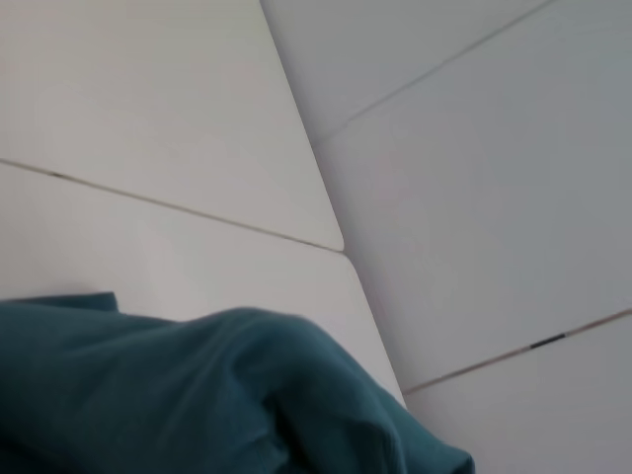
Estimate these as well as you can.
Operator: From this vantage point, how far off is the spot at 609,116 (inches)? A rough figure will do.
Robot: 28
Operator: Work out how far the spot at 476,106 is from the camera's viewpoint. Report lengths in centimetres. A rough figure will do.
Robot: 78
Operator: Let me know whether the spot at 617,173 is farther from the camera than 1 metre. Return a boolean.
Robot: false
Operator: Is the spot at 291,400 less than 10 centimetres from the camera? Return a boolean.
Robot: false
